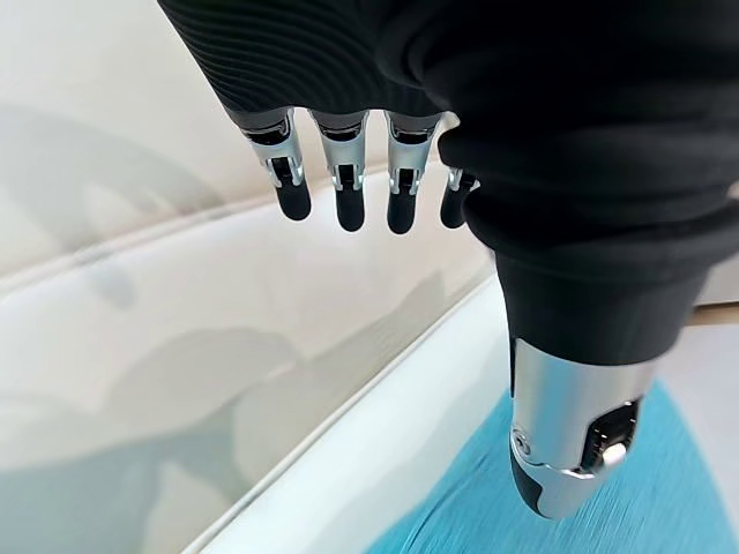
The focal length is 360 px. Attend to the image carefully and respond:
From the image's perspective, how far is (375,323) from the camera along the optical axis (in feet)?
1.148

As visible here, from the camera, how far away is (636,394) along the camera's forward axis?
0.063 meters

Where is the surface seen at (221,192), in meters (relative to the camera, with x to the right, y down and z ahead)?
(-0.106, -0.072, 0.245)

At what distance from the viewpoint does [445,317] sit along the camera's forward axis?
0.416 m

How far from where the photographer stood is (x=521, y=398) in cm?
7.5

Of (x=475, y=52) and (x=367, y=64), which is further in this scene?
(x=367, y=64)

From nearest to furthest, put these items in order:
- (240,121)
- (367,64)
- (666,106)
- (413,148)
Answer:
(666,106)
(367,64)
(240,121)
(413,148)

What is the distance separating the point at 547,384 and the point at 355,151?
0.127m

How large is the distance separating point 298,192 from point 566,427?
139 mm

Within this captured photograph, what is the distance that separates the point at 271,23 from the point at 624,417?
9.2 cm

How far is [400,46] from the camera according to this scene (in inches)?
2.13

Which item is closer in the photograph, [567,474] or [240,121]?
[567,474]

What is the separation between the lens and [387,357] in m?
0.358

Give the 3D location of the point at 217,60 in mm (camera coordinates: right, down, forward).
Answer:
(-33, -49, 74)

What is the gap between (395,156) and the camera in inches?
6.24

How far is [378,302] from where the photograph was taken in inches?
13.95

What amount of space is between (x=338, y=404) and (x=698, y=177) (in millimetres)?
297
